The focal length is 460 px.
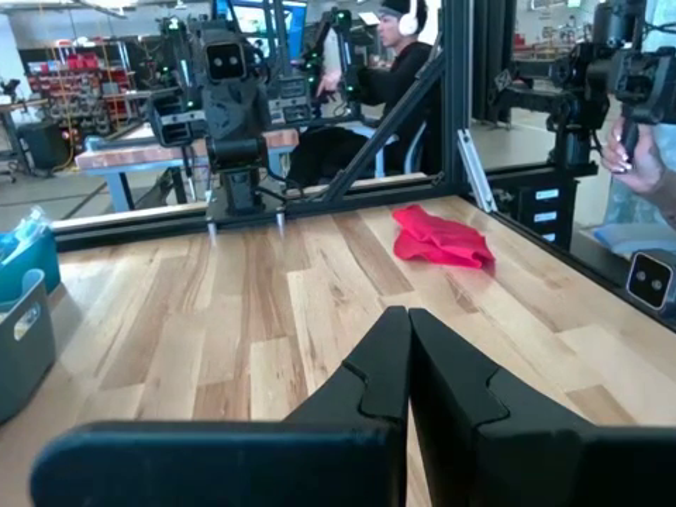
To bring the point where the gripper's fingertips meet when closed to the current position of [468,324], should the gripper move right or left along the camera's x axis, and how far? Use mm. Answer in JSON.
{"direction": "right", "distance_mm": 106}

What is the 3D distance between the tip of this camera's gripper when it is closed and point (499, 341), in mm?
313

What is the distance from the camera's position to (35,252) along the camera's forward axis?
55.4 cm

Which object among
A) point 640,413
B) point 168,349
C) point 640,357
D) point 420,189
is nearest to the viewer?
point 640,413

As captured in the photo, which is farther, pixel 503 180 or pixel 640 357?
pixel 503 180

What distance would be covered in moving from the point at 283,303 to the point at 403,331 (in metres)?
0.417

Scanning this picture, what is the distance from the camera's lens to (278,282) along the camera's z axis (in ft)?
1.788

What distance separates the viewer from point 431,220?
64.3cm

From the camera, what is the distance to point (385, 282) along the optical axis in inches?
20.45

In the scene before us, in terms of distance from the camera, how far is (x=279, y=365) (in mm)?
398

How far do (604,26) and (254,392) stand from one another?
708 millimetres

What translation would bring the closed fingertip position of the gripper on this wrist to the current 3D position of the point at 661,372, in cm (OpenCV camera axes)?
(23.0, 7.1, 22.2)

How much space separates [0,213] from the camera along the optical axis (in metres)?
3.966

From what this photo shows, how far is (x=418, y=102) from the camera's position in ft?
2.355

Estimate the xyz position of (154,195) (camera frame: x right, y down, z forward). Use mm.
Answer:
(-834, -265, 2131)

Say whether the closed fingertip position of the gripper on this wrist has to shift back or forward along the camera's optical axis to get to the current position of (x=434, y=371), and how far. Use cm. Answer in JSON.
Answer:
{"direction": "back", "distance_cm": 3.2}

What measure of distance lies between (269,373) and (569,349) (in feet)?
0.830

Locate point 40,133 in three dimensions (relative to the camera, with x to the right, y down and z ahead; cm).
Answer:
(-309.3, -125.2, 492.0)

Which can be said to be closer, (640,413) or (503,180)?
(640,413)

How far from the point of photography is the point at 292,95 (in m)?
0.585

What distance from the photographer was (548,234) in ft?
2.729

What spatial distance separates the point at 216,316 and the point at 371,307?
6.44 inches

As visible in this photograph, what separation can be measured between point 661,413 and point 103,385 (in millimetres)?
433

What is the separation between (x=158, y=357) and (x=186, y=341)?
0.095 ft

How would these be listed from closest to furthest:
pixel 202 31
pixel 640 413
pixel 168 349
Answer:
pixel 640 413 → pixel 168 349 → pixel 202 31

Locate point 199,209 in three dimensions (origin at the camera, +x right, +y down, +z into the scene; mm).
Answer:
(-233, -75, 788)

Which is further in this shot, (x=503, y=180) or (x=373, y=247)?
(x=503, y=180)
